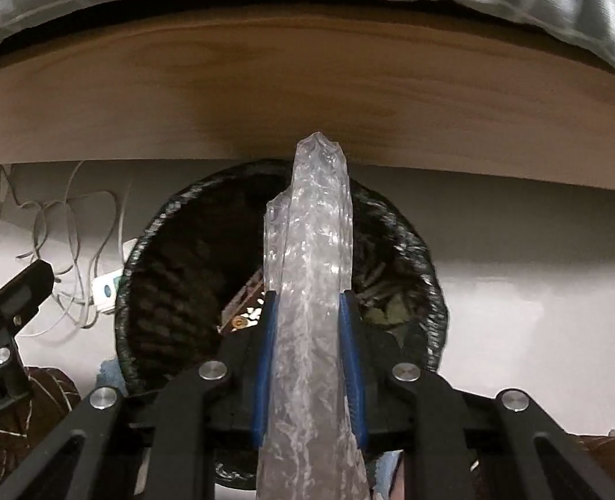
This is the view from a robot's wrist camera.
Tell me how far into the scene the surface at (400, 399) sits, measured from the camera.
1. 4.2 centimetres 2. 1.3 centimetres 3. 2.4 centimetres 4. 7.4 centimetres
4
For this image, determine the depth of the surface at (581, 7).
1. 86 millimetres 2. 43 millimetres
1
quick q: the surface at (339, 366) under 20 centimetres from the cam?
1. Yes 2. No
1
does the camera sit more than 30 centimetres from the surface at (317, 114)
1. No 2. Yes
1
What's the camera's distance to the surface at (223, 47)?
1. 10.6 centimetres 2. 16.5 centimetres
2
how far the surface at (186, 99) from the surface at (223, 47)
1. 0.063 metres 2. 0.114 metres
1
